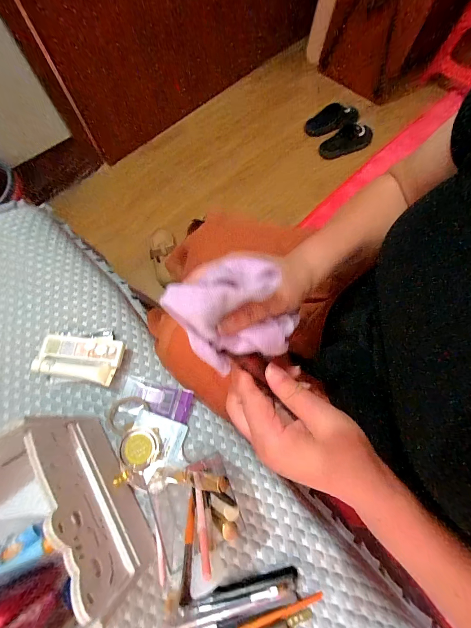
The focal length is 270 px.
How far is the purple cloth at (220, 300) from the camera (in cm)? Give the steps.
Endpoints: (163, 310), (279, 265)
Actual span: about 9.1 cm
Span in the image = sqrt((279 - 163)^2 + (310 - 265)^2) = 124 px
Depth = focal length * actual span / span in the image = 270 * 9.1 / 124 = 19.8 cm
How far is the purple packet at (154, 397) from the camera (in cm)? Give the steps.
Endpoints: (124, 385), (192, 409)
Actual span: about 9.9 cm
Span in the image = sqrt((192 - 124)^2 + (409 - 385)^2) = 72 px
Depth = focal length * actual span / span in the image = 270 * 9.9 / 72 = 37.1 cm
